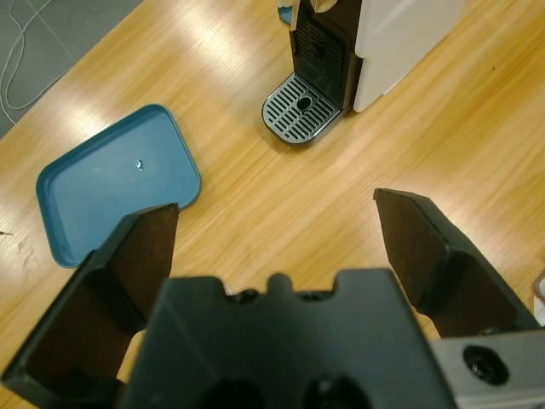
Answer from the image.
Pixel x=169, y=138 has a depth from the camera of 36.5 centimeters.
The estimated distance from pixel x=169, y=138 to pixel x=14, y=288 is 32.2 centimeters.
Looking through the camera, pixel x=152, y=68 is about 39.5 centimeters away.
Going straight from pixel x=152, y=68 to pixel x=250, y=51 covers 15.8 centimeters.
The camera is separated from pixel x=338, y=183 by 31.8 centimeters.
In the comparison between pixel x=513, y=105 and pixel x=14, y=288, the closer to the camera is pixel x=513, y=105.
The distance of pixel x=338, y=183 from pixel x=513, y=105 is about 23.2 centimeters.
